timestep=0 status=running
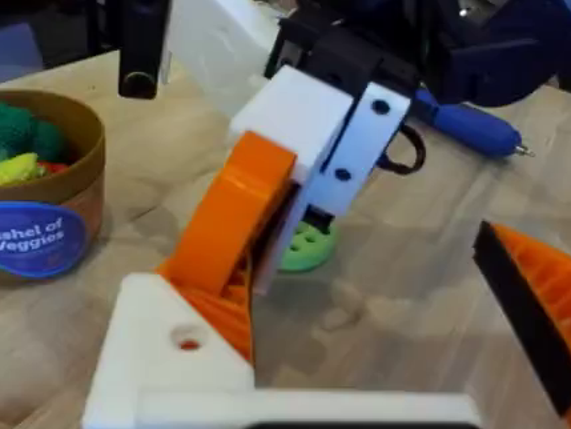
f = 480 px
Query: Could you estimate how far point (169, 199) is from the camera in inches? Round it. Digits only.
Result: 18
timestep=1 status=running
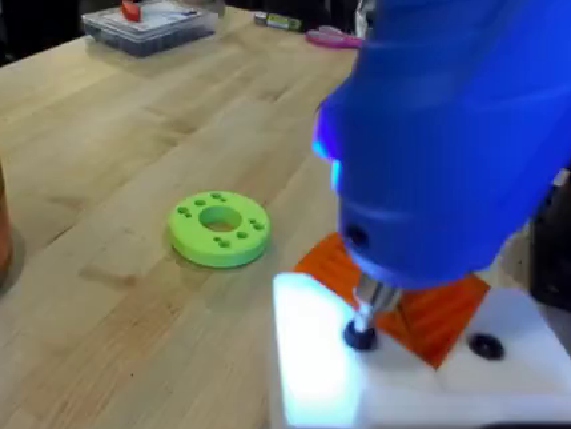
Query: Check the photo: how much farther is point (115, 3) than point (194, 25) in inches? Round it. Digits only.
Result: 60
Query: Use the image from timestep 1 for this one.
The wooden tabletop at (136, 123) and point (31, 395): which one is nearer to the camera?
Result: point (31, 395)
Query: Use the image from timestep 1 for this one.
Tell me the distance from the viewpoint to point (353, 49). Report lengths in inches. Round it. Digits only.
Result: 35
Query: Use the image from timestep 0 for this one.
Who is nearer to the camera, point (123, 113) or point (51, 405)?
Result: point (51, 405)
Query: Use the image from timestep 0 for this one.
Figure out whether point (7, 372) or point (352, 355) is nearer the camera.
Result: point (7, 372)
